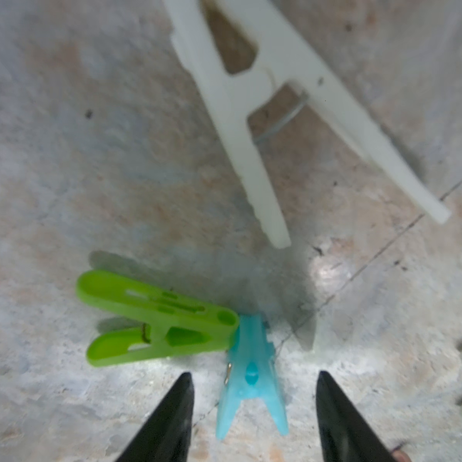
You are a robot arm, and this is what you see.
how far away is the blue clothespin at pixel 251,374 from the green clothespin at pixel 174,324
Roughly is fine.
3 cm
